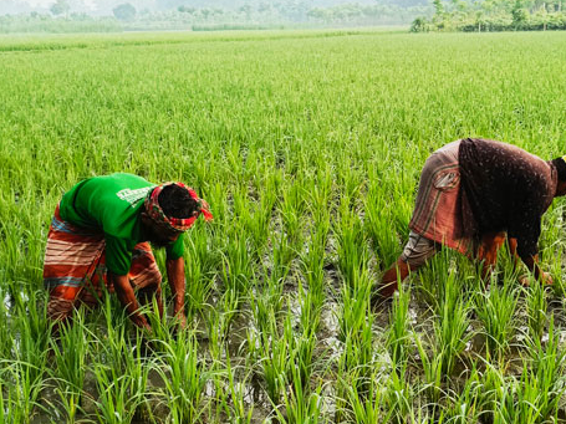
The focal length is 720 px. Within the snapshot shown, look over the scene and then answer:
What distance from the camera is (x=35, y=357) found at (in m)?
2.55

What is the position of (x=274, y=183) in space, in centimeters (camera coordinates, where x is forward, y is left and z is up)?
(488, 5, 19)

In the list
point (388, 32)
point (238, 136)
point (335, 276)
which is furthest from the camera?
point (388, 32)

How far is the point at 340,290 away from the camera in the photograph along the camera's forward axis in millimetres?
3346

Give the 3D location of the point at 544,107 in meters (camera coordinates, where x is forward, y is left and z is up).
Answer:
(7.12, -2.69, 1.08)

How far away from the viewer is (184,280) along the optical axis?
10.2 feet

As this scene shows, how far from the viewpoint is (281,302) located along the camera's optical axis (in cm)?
322

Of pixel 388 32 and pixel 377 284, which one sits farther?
pixel 388 32

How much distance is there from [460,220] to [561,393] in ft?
3.43

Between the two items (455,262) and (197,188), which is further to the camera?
(197,188)

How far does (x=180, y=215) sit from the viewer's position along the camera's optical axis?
8.26ft

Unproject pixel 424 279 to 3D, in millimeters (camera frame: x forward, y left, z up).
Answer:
(3274, -663, -314)

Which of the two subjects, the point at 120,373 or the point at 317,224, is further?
the point at 317,224

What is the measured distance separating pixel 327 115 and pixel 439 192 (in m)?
4.67

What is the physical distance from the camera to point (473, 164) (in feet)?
9.81

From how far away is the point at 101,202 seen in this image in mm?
2734

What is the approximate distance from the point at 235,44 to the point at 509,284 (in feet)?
86.3

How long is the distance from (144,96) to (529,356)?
792 cm

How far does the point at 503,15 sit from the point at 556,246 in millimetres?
43814

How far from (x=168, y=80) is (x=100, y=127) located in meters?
5.16

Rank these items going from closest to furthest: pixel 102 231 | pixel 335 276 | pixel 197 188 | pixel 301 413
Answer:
pixel 301 413, pixel 102 231, pixel 335 276, pixel 197 188

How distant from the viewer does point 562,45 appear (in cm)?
2012

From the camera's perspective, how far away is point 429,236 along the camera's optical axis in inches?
119
